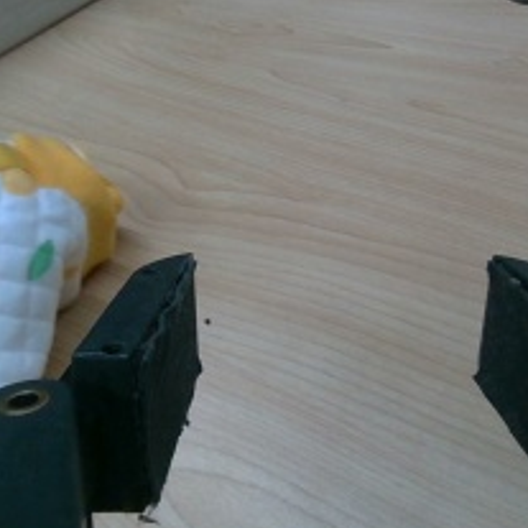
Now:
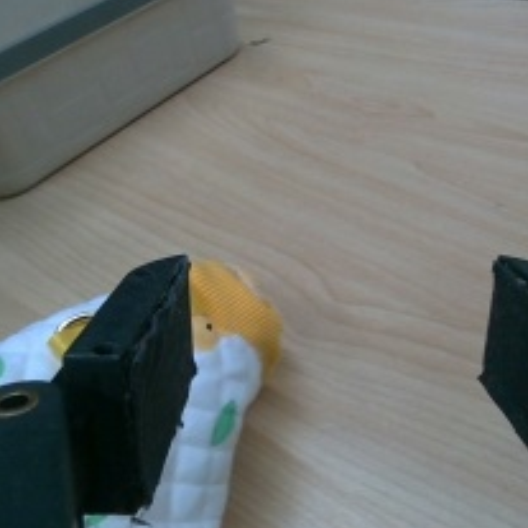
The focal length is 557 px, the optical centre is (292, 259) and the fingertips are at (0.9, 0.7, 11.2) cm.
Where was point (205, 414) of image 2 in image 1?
[19, 251]
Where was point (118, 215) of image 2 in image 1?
out of view
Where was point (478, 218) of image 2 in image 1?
[324, 111]
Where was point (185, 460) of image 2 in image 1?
[0, 292]
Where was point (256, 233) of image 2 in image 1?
[116, 140]
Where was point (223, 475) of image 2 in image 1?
[45, 312]
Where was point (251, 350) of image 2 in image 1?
[75, 203]
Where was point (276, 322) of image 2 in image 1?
[115, 196]
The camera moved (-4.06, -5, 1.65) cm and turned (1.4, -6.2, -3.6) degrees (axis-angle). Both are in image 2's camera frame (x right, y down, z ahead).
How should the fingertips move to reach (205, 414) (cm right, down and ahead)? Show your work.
Same point in image 1: (19, 251)
Lens distortion: small
With the camera's turn undone = (19, 251) rotated by (-1.4, 6.2, 3.6) degrees = (91, 250)
Shift in y = 250 - 414 = -164 px
Pixels from centre = 250 - 259 = -9 px
Depth = (focal length * move down - pixels from centre * move ahead) / shift = (557 * (-5) - (-9) * 1.65) / (-164) = (-2785 - (-14.85)) / (-164) = -2770.15 / (-164) = 16.9 cm
Right of the camera = (x - centre x) * depth / focal length = (205 - 292) * 16.9 / 557 = -2.6 cm
Down from the camera = (y - centre y) * depth / focal length = (414 - 259) * 16.9 / 557 = 4.7 cm
Offset = (right, down, depth) - fingertips = (-2.6, 4.7, 16.9) - (0.9, 0.7, 11.2) = (-3.5, 4.0, 5.7) cm
Would the fingertips close on that exact spot? no
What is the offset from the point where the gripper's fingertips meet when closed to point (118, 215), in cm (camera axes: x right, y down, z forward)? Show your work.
Same point in image 1: out of view, so can't triangulate
Depth by eye ≈ 33.7 cm
Right of the camera = (x - centre x) * depth / focal length = (118 - 292) * 33.7 / 557 = -10.5 cm
Down from the camera = (y - centre y) * depth / focal length = (215 - 259) * 33.7 / 557 = -2.7 cm
Offset = (right, down, depth) - fingertips = (-10.5, -2.7, 33.7) - (0.9, 0.7, 11.2) = (-11.4, -3.4, 22.5) cm
Would the fingertips close on that exact spot? no
